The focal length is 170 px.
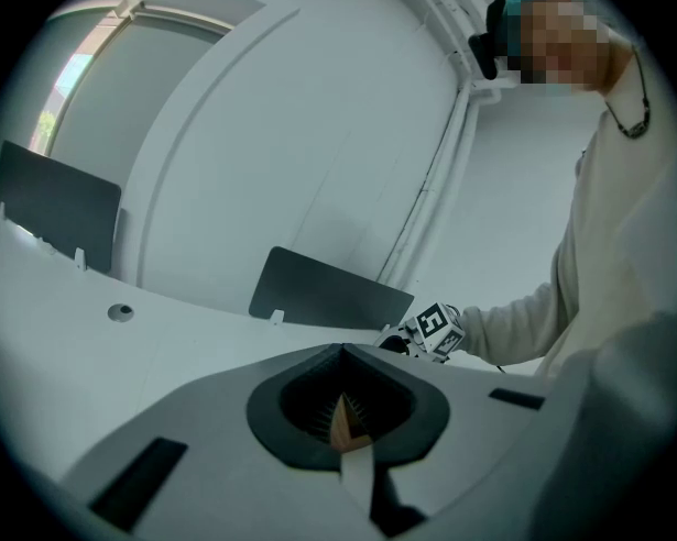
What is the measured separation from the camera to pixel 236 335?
399 millimetres

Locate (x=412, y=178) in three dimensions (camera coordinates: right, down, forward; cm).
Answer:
(38.7, -48.2, 76.1)

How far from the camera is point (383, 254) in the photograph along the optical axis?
0.844m

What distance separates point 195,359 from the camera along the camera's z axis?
26.9 cm

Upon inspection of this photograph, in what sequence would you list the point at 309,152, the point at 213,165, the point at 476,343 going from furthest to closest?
the point at 309,152 → the point at 213,165 → the point at 476,343

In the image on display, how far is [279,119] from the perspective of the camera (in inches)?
15.71

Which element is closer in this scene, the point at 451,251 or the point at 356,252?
the point at 356,252

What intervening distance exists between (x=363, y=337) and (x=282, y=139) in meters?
0.834

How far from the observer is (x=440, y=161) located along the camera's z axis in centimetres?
75.3

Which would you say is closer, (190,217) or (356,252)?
(190,217)

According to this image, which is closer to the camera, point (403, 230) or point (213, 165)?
point (213, 165)

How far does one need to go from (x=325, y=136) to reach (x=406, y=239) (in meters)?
0.607

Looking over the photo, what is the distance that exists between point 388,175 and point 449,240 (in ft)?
2.122

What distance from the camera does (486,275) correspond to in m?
0.808

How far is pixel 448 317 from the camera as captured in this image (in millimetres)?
253

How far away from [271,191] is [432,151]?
0.926 m

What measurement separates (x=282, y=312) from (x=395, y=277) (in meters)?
0.566

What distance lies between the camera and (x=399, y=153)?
66.4 centimetres

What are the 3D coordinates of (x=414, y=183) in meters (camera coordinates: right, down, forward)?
(0.405, -0.467, 0.779)

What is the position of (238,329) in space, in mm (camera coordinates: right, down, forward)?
(-289, 172, 427)

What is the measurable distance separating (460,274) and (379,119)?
97.0 centimetres

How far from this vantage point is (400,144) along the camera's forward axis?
25.52 inches

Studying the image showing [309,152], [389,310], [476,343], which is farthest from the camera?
[389,310]
